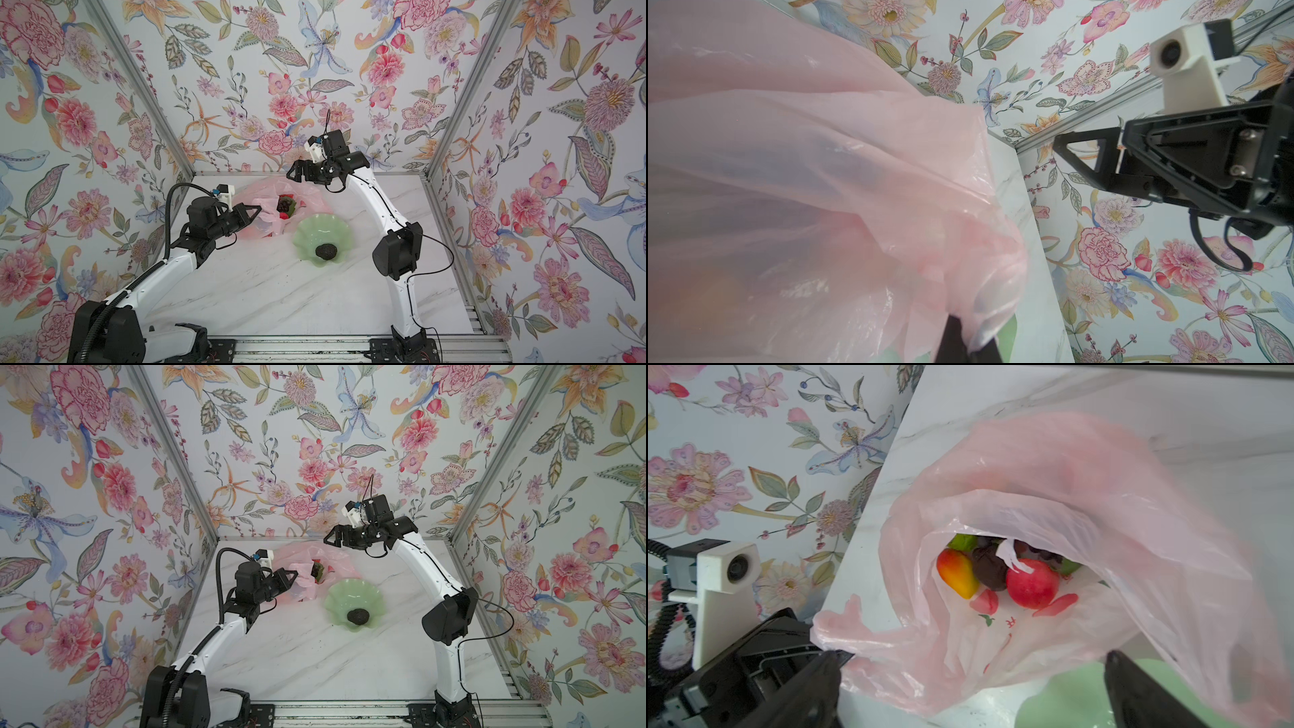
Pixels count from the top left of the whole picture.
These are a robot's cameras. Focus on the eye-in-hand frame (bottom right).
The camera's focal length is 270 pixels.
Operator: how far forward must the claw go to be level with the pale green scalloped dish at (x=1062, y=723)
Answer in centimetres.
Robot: About 10.0 centimetres along the axis.
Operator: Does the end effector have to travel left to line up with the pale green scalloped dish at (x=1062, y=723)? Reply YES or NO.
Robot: NO
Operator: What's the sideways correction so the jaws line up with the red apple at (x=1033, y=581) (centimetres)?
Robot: Should be 7.6 centimetres right.
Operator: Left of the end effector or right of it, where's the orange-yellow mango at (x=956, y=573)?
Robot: From what I can see, left.
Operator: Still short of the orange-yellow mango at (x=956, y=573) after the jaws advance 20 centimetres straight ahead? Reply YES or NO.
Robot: YES
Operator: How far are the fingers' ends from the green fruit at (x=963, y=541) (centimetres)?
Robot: 31.2 centimetres, roughly.
